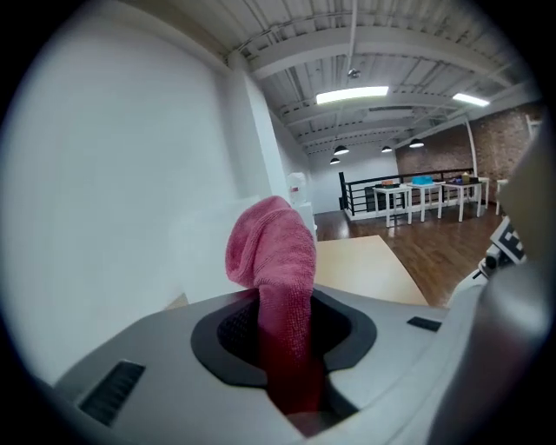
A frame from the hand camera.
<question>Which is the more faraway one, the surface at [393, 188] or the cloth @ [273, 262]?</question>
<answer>The surface at [393, 188] is the farther one.</answer>
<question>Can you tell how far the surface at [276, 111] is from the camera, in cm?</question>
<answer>The depth is 278.9 cm.</answer>
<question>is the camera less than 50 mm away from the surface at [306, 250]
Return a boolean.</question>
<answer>false</answer>
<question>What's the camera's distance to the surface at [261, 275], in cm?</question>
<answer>Estimated at 9.4 cm.</answer>
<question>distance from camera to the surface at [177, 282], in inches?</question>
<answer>About 21.5 in from the camera.</answer>
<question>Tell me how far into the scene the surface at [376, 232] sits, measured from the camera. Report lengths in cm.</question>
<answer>236.6 cm or so.</answer>
